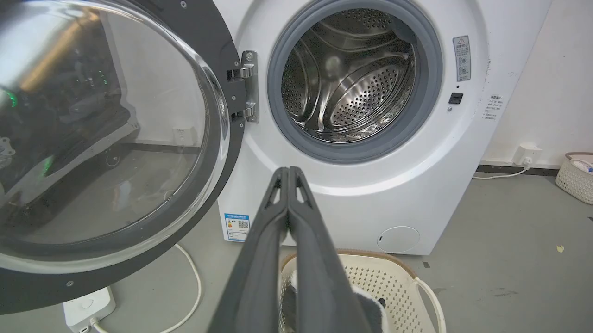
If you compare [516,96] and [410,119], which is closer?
[410,119]

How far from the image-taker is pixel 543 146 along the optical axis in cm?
103.7

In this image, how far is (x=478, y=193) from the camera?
0.961 meters

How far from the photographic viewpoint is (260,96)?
46.4 centimetres

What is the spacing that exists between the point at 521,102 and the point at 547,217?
1.588 ft

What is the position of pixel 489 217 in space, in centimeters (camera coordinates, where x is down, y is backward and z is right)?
(21.4, -83.6, 73.0)

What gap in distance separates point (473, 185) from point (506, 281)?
0.490 meters

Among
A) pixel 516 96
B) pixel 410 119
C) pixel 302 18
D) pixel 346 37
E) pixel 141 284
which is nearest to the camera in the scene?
pixel 302 18

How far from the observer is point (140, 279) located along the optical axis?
58.4cm

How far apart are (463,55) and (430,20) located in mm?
91

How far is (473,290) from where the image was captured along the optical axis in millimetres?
597

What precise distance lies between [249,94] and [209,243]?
1.588 ft

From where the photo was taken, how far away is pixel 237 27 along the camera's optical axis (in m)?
0.388

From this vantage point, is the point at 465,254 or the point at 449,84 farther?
the point at 465,254

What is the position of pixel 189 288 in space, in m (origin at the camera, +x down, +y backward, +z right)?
(0.324, -0.568, -0.271)

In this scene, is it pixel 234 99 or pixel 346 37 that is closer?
pixel 234 99

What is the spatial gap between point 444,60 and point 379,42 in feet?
1.139

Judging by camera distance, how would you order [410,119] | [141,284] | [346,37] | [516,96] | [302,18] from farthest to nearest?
1. [516,96]
2. [346,37]
3. [141,284]
4. [410,119]
5. [302,18]

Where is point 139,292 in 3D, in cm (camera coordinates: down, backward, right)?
(33.1, -55.6, -39.6)

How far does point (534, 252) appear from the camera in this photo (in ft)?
2.292

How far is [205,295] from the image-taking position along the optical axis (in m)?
0.556

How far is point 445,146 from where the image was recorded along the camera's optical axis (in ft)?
1.578

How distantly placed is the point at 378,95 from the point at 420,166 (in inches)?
14.41
